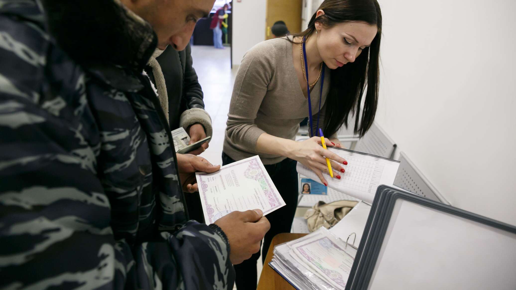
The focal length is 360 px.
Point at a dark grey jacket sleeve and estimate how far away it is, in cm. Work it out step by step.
Location: (191, 84)
Edge pixels: (187, 45), (194, 107)
Size in pixels = sqrt((194 - 187)^2 + (107 - 45)^2) = 62 px
Actual size: about 25.5 cm
Distance = focal length * actual size / size in pixels = 360 * 25.5 / 62 = 148.1 cm
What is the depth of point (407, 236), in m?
0.69
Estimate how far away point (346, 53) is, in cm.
117.2
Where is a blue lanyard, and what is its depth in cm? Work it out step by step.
Location: (308, 90)
Edge pixels: (303, 36), (313, 135)
Size in pixels = sqrt((313 - 303)^2 + (135 - 36)^2) = 100 px
Actual size: about 36.3 cm
Distance = focal length * actual size / size in pixels = 360 * 36.3 / 100 = 130.7 cm
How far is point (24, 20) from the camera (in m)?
0.47
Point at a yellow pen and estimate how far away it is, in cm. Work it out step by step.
Location: (327, 159)
Edge pixels: (319, 128), (332, 177)
Size in pixels = sqrt((332 - 319)^2 + (177 - 128)^2) = 51 px
Actual size: about 15.7 cm
Distance = focal length * actual size / size in pixels = 360 * 15.7 / 51 = 110.8 cm
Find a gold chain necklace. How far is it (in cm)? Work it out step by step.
Location: (303, 67)
Edge pixels: (299, 45), (316, 83)
Size in pixels = sqrt((316 - 299)^2 + (83 - 45)^2) = 42 px
Actual size: about 14.4 cm
Distance = focal length * actual size / size in pixels = 360 * 14.4 / 42 = 123.4 cm
